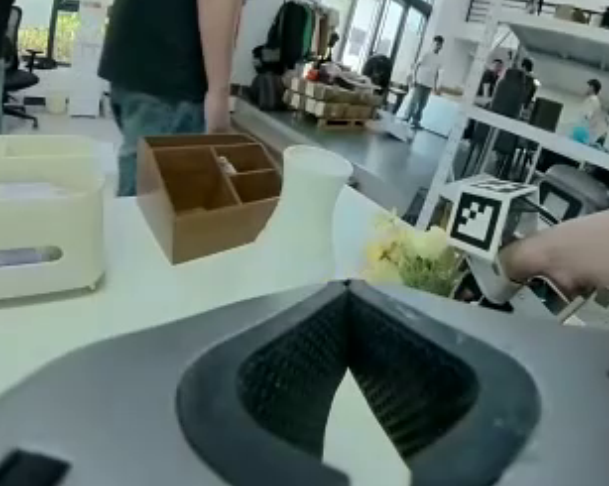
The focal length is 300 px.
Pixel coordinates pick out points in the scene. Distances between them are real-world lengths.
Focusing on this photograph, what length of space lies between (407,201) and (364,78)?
2260 mm

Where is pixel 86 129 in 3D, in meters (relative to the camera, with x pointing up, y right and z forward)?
(0.851, -1.975, 2.266)

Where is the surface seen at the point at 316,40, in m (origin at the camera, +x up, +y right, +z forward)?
(2.572, 0.105, 3.239)

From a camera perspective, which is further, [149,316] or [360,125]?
[360,125]

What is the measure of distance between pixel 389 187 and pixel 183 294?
192.0 centimetres

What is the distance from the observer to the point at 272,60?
3112 millimetres

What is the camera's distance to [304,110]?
3.057m

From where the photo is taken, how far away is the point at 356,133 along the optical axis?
10.482 ft

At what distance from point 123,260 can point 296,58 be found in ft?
11.816

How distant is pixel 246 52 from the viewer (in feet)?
10.528

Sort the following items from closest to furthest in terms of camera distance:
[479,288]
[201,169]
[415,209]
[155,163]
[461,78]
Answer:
[479,288], [155,163], [201,169], [415,209], [461,78]

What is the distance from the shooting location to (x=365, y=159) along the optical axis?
2.441 m

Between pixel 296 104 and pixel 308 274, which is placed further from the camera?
pixel 296 104

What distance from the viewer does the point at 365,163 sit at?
2.356m

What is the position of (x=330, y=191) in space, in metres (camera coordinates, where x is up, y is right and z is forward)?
(0.041, 0.021, 0.240)

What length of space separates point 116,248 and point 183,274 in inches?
3.83

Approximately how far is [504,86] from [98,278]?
54.99 inches

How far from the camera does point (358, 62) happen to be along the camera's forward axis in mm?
4708

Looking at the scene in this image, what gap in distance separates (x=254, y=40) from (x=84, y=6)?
2017mm

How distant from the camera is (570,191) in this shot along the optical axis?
0.937m

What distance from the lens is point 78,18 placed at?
1.871 metres

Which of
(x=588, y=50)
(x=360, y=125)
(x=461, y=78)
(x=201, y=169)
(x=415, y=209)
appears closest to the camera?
(x=201, y=169)

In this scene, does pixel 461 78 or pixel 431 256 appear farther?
pixel 461 78
